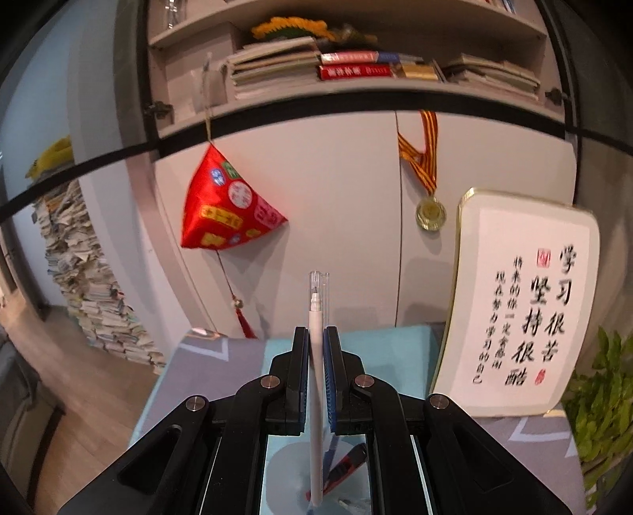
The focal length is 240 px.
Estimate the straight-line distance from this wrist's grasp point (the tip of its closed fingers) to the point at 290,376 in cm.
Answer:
4.7

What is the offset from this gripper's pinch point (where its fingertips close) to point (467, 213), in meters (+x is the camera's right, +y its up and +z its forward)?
(0.137, 0.088, 0.057)

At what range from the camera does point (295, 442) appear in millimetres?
221

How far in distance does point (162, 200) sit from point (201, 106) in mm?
232

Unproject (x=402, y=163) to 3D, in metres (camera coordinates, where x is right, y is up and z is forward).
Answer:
(0.161, 0.197, 0.397)

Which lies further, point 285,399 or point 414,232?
point 414,232

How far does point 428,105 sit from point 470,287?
1.190 ft

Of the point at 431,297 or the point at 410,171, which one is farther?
the point at 431,297

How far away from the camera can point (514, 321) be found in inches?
6.91

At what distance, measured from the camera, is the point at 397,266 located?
0.516 meters

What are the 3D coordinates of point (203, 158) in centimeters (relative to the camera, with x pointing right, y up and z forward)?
(-20.5, 20.6, 38.2)

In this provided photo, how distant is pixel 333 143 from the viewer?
39.1cm

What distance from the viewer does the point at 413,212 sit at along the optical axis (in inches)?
17.56

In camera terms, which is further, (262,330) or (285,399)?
(262,330)

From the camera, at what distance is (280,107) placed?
1.235ft

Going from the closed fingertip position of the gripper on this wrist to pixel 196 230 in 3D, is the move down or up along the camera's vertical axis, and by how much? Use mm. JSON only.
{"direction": "up", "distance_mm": 95}

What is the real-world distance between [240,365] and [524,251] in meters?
0.379

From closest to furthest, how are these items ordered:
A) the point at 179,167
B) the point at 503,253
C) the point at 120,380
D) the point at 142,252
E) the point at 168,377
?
the point at 503,253 < the point at 168,377 < the point at 179,167 < the point at 142,252 < the point at 120,380

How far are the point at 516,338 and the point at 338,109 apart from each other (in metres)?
0.438

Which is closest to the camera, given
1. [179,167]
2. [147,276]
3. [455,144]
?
[455,144]

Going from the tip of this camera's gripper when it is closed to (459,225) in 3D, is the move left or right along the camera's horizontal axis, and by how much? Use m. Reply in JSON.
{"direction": "right", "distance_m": 0.131}

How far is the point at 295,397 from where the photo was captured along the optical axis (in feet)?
0.246

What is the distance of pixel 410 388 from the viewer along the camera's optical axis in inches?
10.15

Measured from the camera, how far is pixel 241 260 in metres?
0.541

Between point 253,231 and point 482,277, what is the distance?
14.34 inches

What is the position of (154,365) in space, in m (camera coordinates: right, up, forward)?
(-0.767, -0.458, 0.921)

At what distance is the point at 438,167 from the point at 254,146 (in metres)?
0.348
